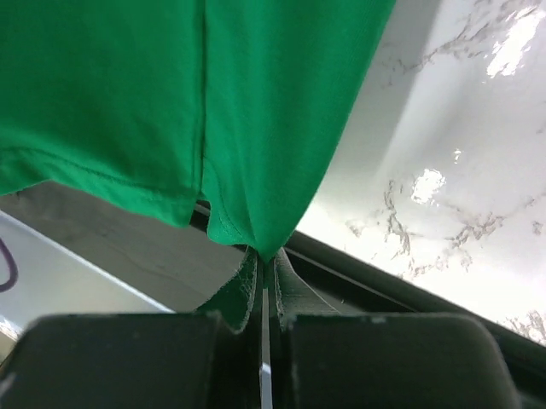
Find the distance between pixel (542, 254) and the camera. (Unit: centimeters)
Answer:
Close to 14.0 cm.
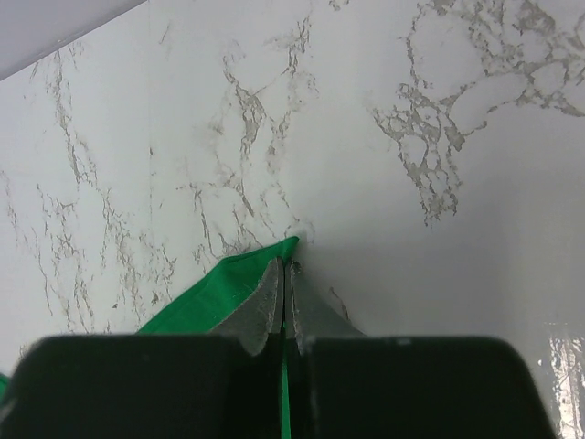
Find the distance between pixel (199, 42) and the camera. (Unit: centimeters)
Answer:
Close to 18.6 cm.
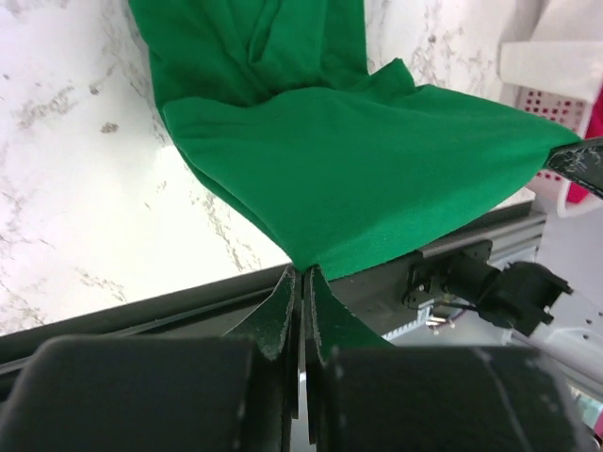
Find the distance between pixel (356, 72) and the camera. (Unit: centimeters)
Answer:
Close to 33.9 cm.
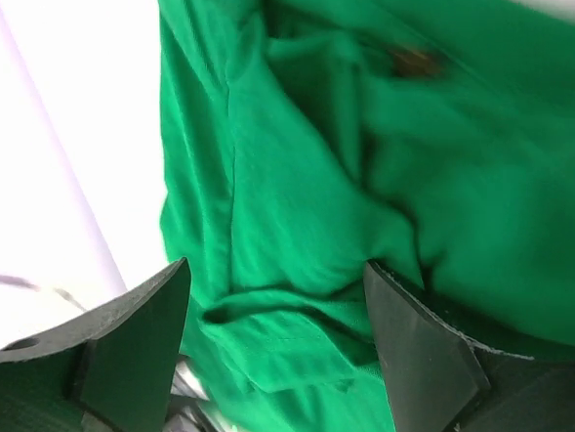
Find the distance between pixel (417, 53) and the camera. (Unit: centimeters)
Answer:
Close to 10.4 cm.
